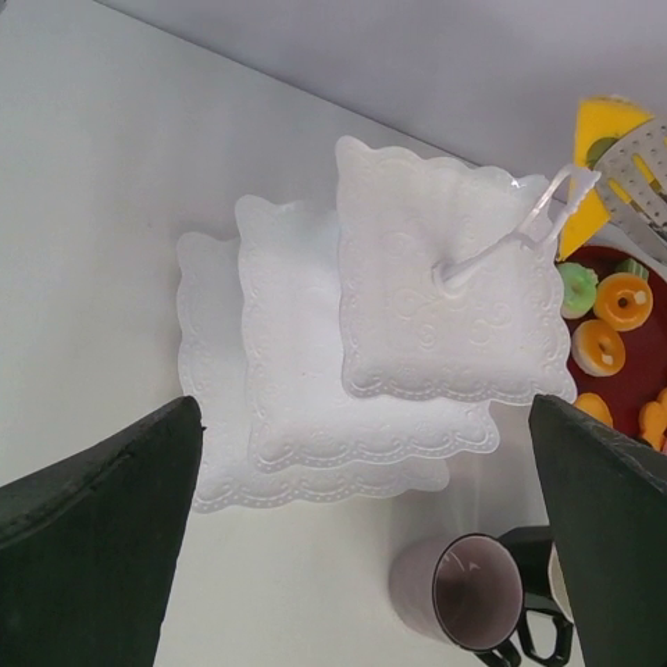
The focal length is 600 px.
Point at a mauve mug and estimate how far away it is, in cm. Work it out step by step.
Position in the image: (457, 596)
Edges: (392, 600), (521, 600)
Size in the image = 521 - 392 = 129 px
True size: about 11.0 cm
Distance from the camera = focal length * true size / size in the image = 600 * 11.0 / 129 = 51.2 cm
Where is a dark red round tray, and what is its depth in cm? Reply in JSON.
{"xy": [666, 341], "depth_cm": 78.6}
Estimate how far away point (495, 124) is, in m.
0.68
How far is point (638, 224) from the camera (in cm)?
26.9
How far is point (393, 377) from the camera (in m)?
0.31
